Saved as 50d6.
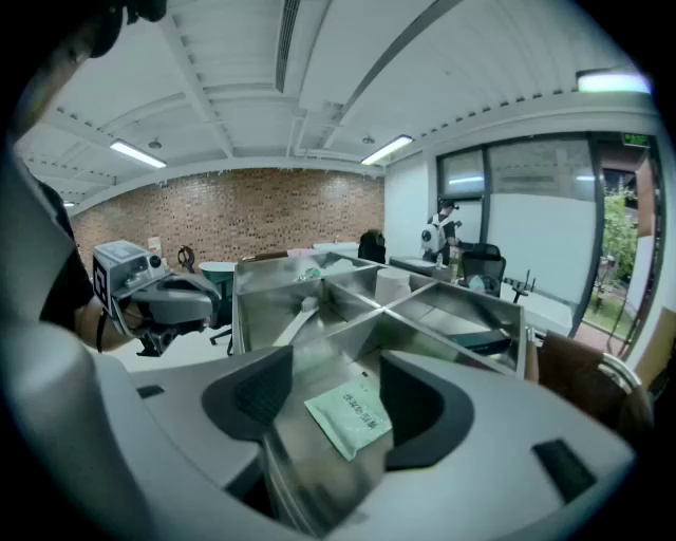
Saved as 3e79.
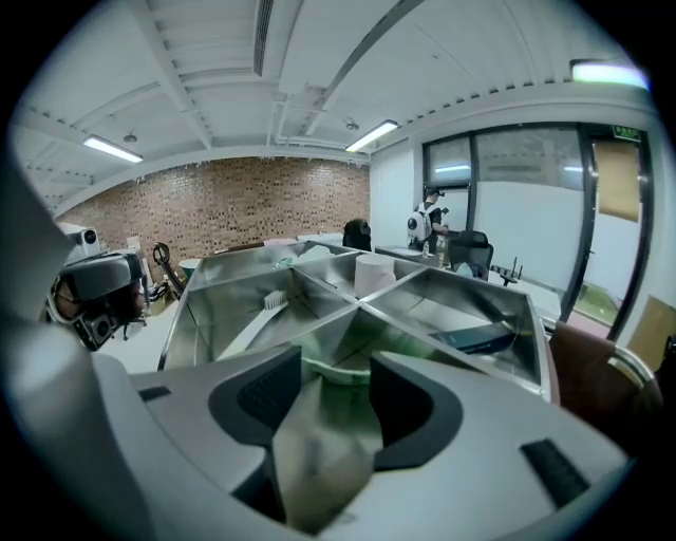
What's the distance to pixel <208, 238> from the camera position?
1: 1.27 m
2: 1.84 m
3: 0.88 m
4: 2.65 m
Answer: 4
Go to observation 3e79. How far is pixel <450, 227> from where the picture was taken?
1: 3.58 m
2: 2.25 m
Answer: 2
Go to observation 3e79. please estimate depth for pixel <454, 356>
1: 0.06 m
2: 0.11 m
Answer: 2
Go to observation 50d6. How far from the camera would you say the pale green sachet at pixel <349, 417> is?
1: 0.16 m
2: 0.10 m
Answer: 1
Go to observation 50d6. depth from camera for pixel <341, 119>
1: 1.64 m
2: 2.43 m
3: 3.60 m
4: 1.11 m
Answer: 1
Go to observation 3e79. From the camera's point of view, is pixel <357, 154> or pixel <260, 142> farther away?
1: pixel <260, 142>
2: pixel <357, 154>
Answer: 2
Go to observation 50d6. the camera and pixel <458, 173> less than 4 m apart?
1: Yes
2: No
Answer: 1
